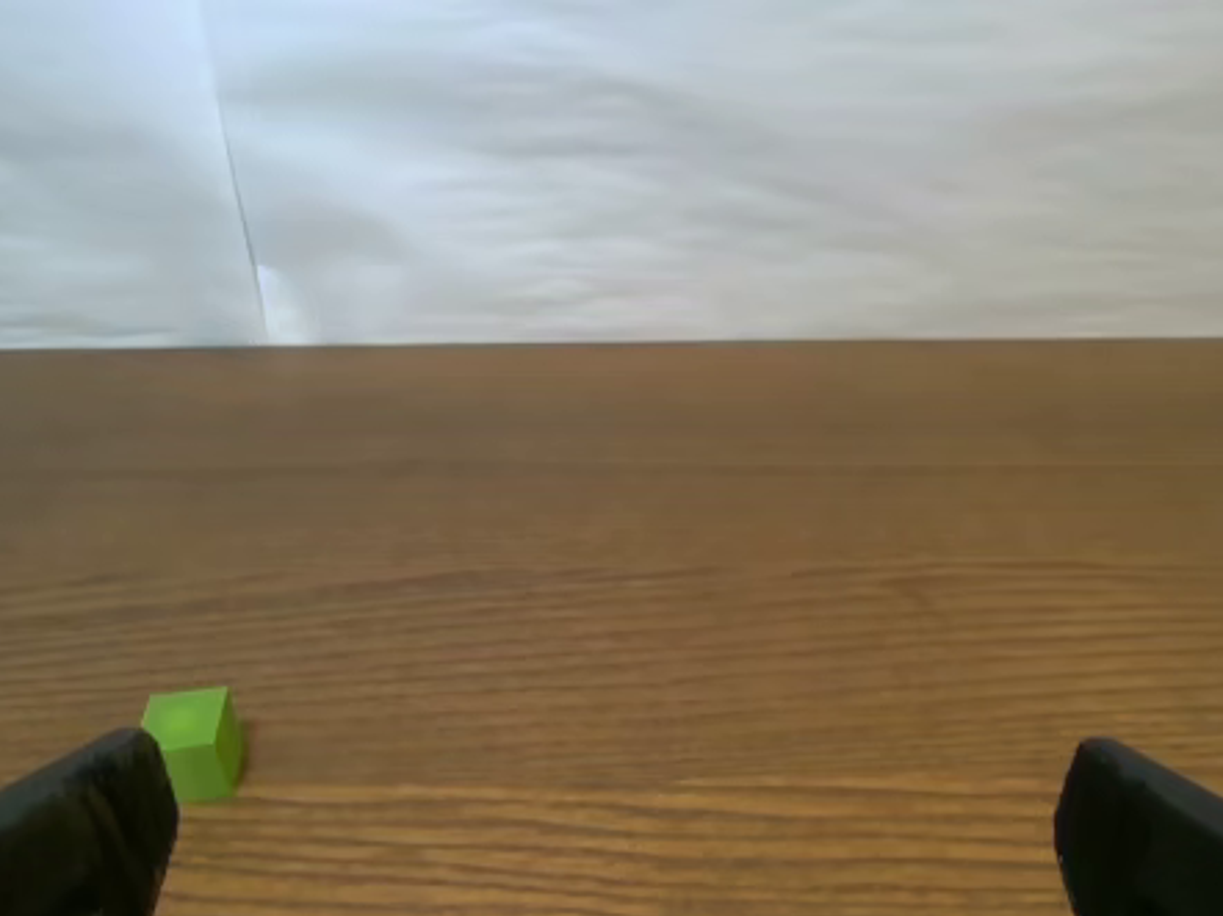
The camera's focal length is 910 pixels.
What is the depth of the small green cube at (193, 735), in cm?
30.3
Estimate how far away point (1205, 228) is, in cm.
58.6
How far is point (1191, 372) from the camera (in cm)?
58.7
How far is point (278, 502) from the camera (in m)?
0.46
